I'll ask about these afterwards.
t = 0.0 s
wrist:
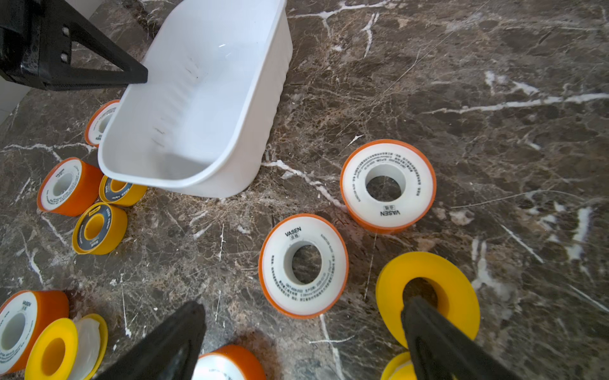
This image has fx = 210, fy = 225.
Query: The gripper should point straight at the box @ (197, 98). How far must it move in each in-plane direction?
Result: 147 mm left, then 60 mm up.
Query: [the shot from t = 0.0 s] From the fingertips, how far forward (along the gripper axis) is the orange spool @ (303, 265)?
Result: Around 78 mm.
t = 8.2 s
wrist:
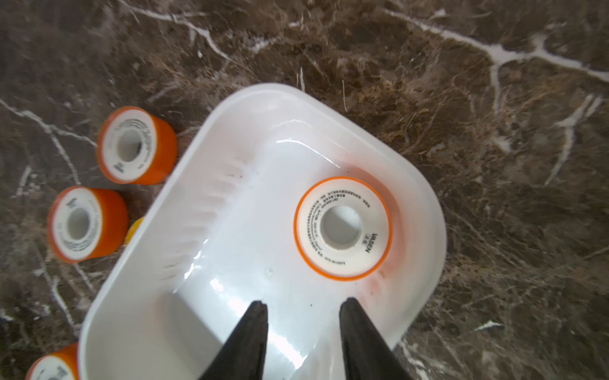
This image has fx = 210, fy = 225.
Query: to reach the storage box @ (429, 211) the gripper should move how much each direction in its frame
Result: 66 mm right, then 27 mm up, then 35 mm forward.
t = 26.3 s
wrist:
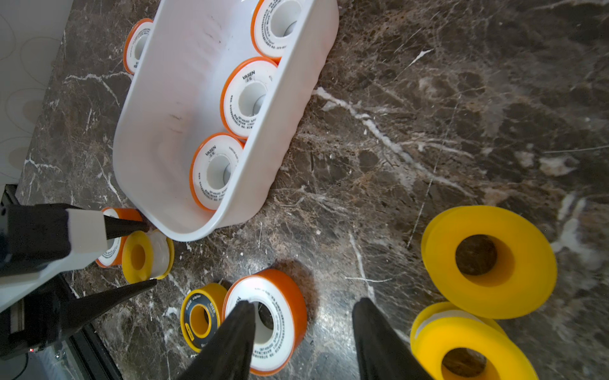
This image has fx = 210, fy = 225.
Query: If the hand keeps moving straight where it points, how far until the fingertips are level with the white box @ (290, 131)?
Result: Around 126 mm.
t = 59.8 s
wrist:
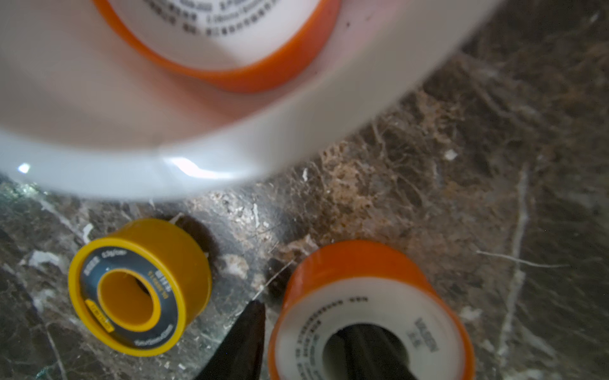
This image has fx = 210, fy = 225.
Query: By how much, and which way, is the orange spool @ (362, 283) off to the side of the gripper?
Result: 19 mm right.
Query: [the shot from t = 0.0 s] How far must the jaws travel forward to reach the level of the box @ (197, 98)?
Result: Around 247 mm.
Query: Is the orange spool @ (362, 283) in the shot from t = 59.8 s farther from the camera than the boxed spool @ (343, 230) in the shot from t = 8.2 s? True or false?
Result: False.
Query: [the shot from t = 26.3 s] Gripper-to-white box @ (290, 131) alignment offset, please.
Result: 13 mm left, then 46 mm up.
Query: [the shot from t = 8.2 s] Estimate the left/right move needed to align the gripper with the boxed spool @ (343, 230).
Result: 30 mm right.
